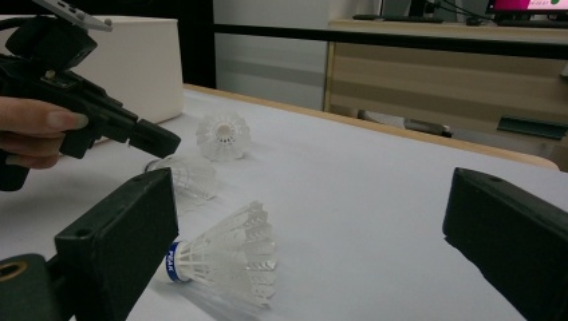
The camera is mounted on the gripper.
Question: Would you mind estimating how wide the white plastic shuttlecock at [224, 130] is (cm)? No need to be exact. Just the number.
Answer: 6

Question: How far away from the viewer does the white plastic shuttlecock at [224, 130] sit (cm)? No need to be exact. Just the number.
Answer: 34

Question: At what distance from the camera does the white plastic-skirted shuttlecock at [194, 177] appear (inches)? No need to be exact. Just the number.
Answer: 11

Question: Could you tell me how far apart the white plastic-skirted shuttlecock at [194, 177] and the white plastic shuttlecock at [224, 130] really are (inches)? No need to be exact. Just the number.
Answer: 3

